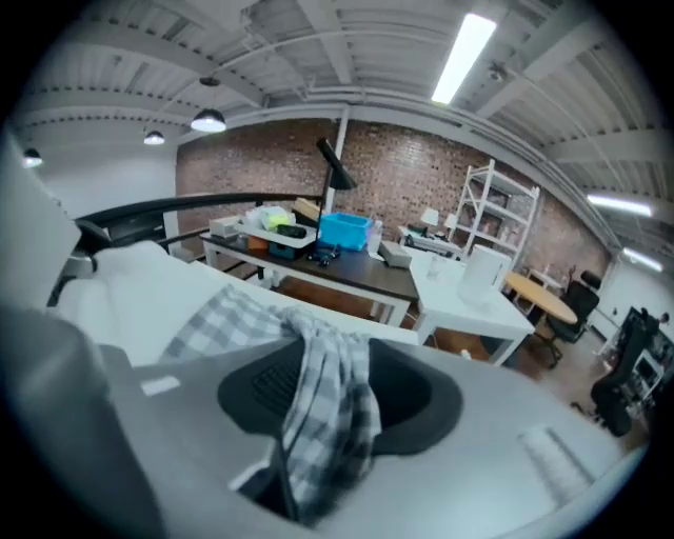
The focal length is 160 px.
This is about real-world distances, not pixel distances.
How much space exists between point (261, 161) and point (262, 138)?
505 mm

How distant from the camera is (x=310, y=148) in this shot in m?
2.49

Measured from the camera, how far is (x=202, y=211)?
12.091ft

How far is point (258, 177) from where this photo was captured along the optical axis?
2.92 m

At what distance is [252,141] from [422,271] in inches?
156.76

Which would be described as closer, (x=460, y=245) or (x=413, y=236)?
(x=413, y=236)

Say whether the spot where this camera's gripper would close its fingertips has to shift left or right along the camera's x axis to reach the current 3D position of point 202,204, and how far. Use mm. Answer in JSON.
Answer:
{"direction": "left", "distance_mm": 852}

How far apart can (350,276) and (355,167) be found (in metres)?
2.42

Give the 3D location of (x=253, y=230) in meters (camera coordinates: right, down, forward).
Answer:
(-0.381, -0.143, 0.648)

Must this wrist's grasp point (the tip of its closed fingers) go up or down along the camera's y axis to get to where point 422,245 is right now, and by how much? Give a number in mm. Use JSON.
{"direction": "up", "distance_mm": 252}

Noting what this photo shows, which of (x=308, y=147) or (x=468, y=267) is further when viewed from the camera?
(x=308, y=147)

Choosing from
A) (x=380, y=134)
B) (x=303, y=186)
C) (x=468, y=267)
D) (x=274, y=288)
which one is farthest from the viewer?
(x=303, y=186)

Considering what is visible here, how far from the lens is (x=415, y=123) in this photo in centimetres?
189.7

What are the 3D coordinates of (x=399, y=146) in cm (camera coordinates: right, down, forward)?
(96.7, -184.7, 212.3)

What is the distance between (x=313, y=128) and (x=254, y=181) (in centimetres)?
163.9

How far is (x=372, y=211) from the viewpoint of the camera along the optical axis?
259.0cm

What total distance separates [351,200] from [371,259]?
2060 mm

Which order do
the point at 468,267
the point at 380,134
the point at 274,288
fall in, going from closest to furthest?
1. the point at 468,267
2. the point at 274,288
3. the point at 380,134

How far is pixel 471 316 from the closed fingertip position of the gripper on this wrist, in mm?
636

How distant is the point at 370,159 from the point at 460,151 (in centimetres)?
152.0

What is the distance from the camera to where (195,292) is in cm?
36.1

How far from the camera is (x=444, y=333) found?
140.2cm

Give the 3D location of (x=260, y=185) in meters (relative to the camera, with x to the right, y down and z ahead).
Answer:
(-1.656, -1.617, 2.971)

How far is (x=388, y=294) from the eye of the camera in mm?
588

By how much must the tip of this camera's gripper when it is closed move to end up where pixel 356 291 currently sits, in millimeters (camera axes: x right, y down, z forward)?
(76, 62, 517)

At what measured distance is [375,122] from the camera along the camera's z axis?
207.2 centimetres

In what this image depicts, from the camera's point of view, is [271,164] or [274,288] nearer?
[274,288]
